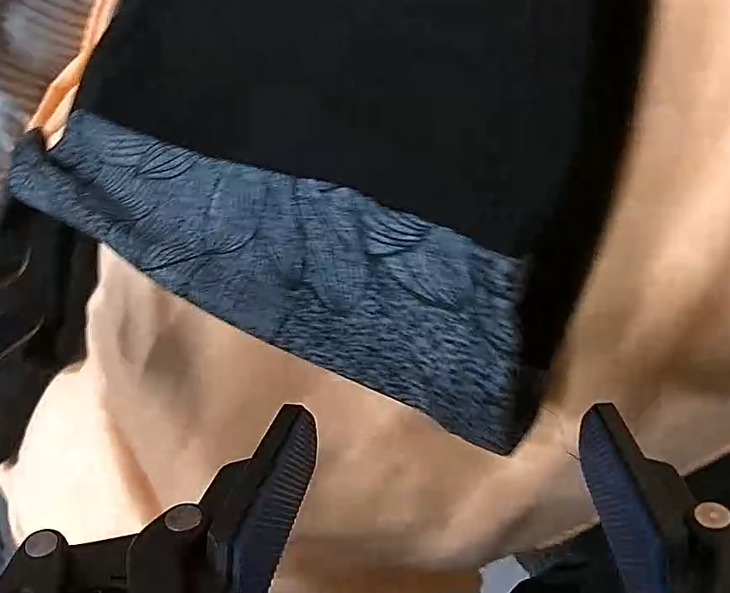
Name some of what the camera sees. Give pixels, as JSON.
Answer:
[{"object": "waistband", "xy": [307, 256]}, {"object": "pants", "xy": [373, 69]}]

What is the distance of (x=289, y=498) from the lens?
99 millimetres

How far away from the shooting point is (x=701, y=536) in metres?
0.061

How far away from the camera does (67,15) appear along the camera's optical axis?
0.389 meters

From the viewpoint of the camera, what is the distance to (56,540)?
6.9 centimetres

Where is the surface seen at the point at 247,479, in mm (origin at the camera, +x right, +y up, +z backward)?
(-22, -32, -88)

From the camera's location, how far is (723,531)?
6.0cm

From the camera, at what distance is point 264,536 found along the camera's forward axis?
0.083 metres

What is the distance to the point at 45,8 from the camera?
14.64 inches

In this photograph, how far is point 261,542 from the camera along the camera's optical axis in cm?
8.1
